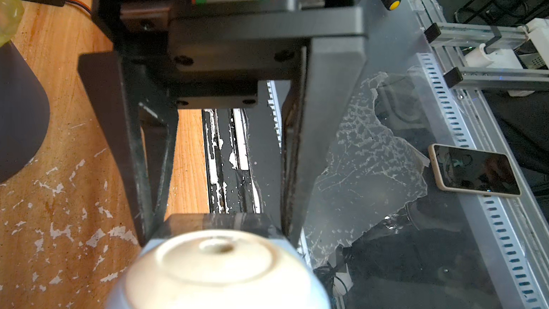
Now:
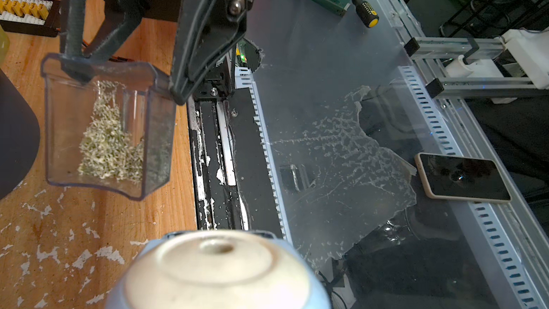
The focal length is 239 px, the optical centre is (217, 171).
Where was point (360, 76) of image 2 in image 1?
[378, 62]
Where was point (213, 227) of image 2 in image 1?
[224, 211]
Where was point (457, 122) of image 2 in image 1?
[472, 113]
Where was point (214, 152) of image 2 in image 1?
[227, 135]
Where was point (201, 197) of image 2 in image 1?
[213, 180]
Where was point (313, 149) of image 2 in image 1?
[327, 135]
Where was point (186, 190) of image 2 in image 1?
[199, 173]
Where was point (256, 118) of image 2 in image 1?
[270, 102]
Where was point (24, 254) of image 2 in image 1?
[37, 231]
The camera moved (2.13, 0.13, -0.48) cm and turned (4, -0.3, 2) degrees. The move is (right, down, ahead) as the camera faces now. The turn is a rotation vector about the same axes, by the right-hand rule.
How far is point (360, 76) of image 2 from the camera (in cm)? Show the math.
In image 1: (378, 62)
Lens distortion: small, but non-square pixels can throw off triangulation
Depth ≈ 48.5 cm
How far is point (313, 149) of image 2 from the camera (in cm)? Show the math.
In image 1: (327, 135)
Lens distortion: small
Without the rotation = (327, 135) rotated by (-4, 0.3, -2) degrees = (327, 148)
Parallax in x = 327 - 313 = 14 px
Pixels from centre = 327 - 217 = 110 px
Depth = (focal length × move right - pixels from centre × move ahead) / parallax = (239 × 2.13 - 110 × (-0.48)) / 14 = (509.07 - (-52.8)) / 14 = 561.87 / 14 = 40.1 cm
